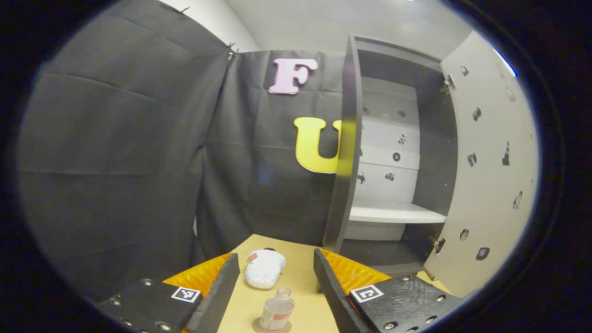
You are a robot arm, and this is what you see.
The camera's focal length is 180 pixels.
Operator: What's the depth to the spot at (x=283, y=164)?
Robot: That's 91.5 cm.
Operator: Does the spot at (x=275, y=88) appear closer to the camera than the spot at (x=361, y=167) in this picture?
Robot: no
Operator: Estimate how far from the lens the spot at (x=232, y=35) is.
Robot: The spot at (x=232, y=35) sits about 143.1 cm away.
